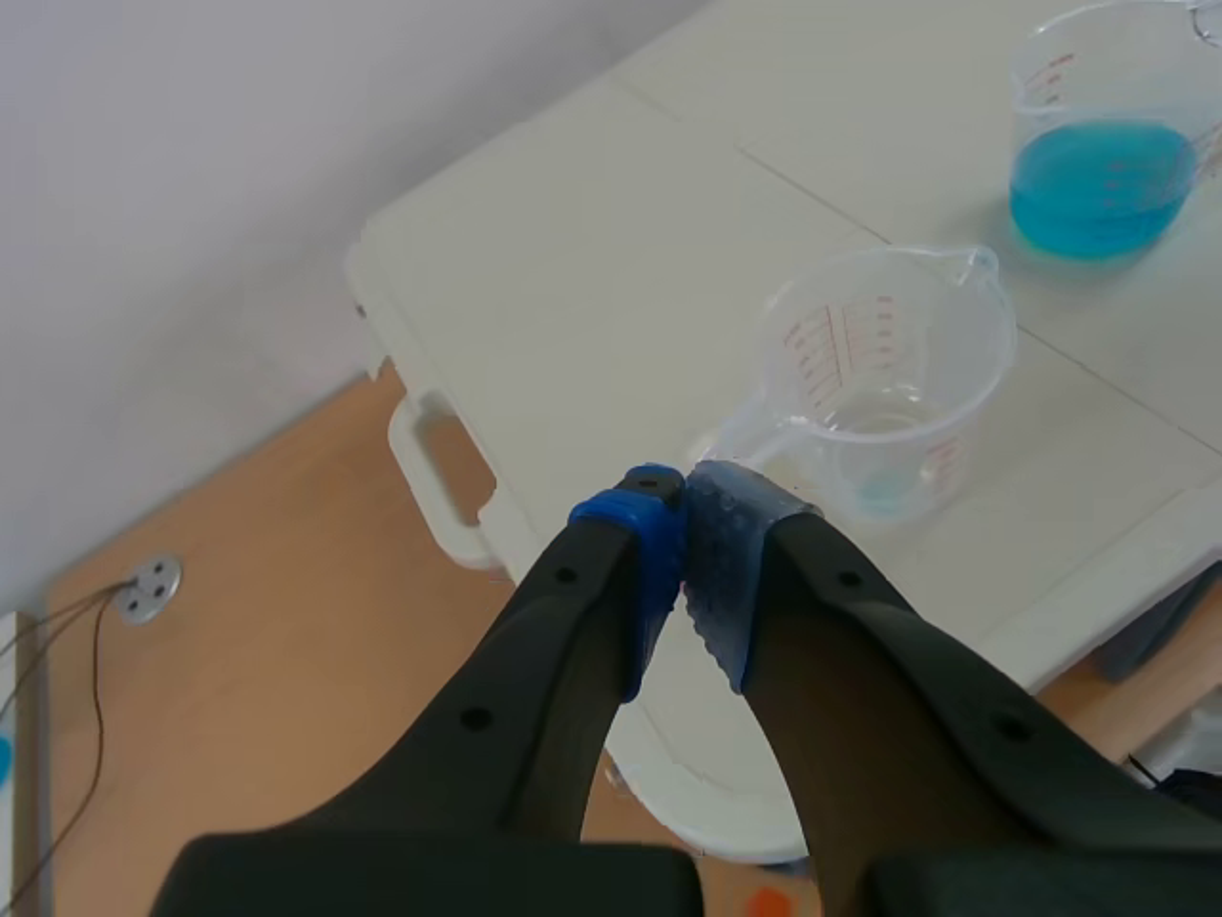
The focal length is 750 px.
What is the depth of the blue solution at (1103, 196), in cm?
35.0
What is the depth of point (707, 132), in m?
0.52
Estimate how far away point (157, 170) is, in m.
0.62
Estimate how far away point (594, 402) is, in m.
0.42
